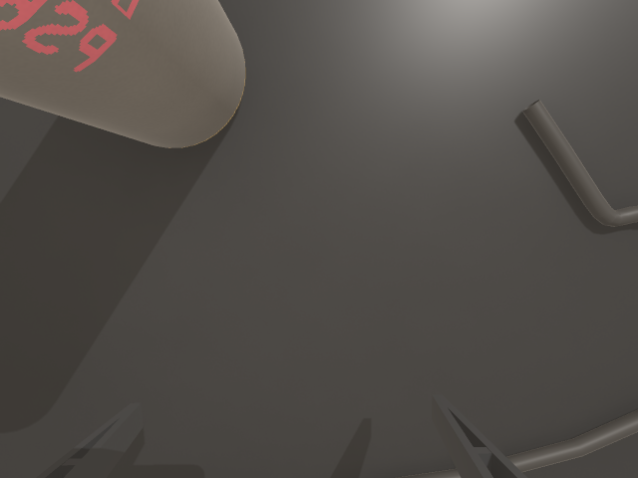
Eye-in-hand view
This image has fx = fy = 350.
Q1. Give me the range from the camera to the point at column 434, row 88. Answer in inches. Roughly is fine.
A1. 5 inches.

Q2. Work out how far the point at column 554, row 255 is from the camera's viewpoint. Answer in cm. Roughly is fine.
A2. 13 centimetres.

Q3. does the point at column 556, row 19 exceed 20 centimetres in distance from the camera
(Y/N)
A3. N.

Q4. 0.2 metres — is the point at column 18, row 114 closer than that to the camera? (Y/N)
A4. Y.

